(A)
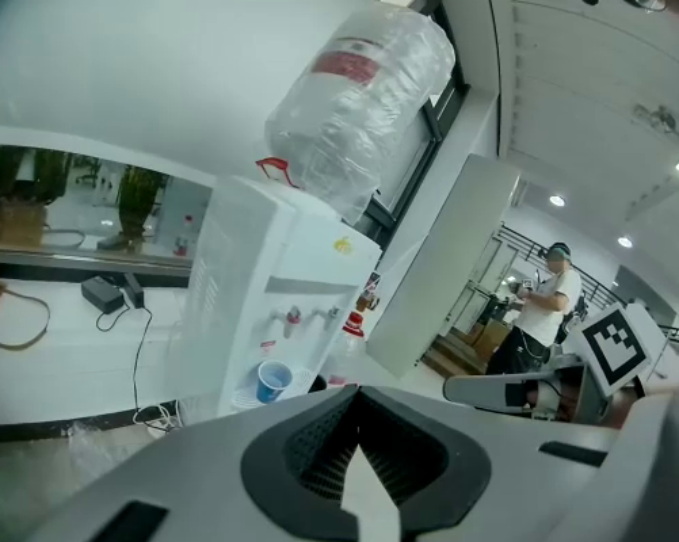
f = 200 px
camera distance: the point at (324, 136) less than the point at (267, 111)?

Yes.

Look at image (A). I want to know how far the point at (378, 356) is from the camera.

1.62 m.

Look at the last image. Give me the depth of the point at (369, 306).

1.48 m.

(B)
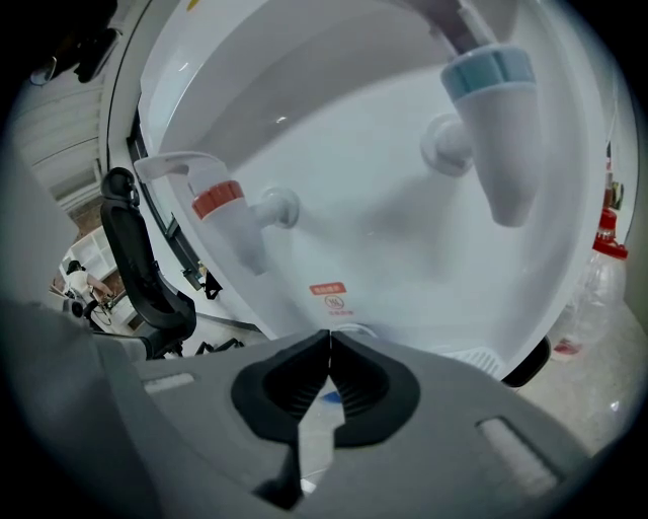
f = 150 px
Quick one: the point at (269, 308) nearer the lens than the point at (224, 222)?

No.

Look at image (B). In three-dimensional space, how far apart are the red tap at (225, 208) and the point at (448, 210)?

0.11 m.

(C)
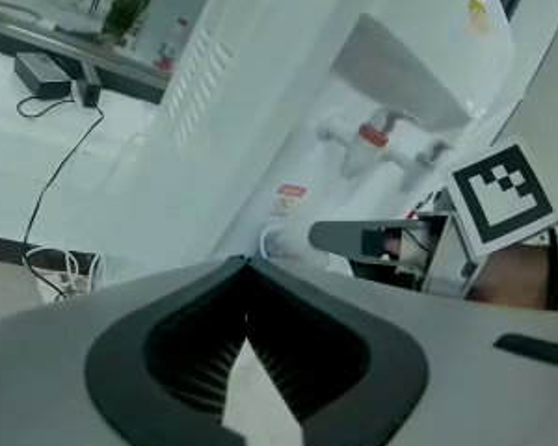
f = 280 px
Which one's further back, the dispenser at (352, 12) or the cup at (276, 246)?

The cup.

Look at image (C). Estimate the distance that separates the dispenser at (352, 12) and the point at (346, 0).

0.01 m.

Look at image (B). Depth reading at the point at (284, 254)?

0.13 m.

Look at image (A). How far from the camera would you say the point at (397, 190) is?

1.60 m.

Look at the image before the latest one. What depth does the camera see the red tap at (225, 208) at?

0.06 m.

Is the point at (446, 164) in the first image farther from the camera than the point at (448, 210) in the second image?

Yes.

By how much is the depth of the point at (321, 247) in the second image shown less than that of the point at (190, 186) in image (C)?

0.14 m.

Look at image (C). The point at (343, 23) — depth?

0.14 m.

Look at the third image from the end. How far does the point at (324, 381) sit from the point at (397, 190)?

1.49 m.

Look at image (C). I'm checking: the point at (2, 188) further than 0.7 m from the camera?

No.

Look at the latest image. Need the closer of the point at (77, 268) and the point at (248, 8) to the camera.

The point at (248, 8).

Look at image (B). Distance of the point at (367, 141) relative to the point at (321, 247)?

0.07 m.

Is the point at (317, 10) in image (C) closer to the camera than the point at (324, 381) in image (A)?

Yes.

